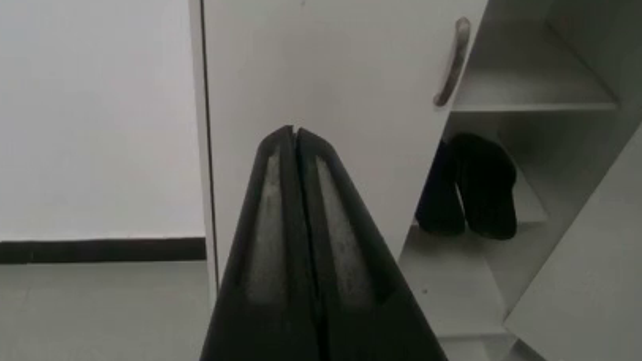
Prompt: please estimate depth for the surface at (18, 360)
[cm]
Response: around 82.6 cm

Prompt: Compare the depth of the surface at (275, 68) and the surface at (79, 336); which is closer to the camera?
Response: the surface at (275, 68)

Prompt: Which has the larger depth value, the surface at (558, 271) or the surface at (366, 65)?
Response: the surface at (558, 271)

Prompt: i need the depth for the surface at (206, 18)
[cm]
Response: around 37.6 cm

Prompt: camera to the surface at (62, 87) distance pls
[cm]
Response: around 69.5 cm

